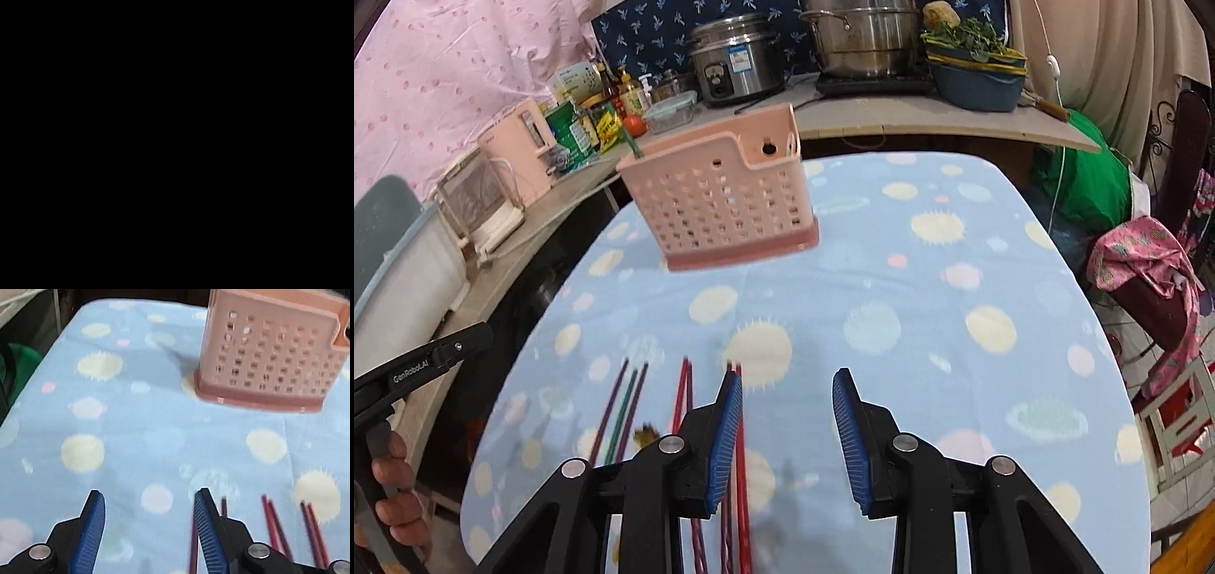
how far away is the pink perforated holder at pixel (276, 351) from the camera in this shot
(in cm) Leave out the unit. 29.8
how far away is the cloth-covered table at pixel (148, 407) from the camera in this shot
(in cm) Leave out the unit. 33.7
how far away is the point at (303, 385) from the camera in this shot
(in cm) Leave out the unit. 33.6
how far away is the point at (146, 327) from the camera in this shot
(in cm) Leave out the unit. 45.1
